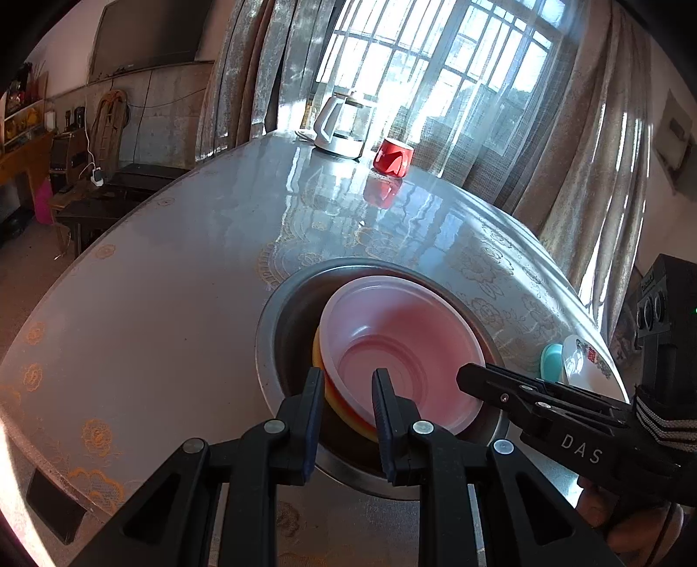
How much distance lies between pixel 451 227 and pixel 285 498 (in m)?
0.516

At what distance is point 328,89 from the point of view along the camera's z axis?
0.813 metres

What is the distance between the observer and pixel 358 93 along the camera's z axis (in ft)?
1.717

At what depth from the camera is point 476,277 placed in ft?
1.237

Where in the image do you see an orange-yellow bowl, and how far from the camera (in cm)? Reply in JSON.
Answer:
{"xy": [344, 410], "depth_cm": 12.6}

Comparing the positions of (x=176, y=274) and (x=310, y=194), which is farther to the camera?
(x=310, y=194)

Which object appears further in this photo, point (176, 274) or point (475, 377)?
point (176, 274)

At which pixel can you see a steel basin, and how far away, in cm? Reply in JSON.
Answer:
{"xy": [279, 323], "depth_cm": 14.8}

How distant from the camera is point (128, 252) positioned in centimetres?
20.6

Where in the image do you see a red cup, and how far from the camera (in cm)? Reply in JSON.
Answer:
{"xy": [394, 157], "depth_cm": 56.0}

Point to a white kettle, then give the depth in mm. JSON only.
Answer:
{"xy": [338, 127], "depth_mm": 557}

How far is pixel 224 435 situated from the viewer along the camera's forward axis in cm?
13.8

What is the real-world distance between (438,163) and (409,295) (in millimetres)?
1033

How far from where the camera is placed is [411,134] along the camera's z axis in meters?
0.944

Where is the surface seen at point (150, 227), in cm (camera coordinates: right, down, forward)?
(-22.7, -9.0, 24.0)

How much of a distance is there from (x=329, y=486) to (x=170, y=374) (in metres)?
0.129

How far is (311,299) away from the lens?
0.174 metres

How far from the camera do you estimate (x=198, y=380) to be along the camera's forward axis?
0.156 metres

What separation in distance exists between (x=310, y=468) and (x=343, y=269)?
141 mm

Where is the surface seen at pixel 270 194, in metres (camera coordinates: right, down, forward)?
(-0.112, -0.163, 0.362)

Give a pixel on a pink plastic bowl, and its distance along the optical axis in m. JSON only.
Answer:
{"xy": [403, 345], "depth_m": 0.200}

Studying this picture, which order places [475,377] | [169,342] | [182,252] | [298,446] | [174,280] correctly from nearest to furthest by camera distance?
[298,446], [475,377], [169,342], [174,280], [182,252]
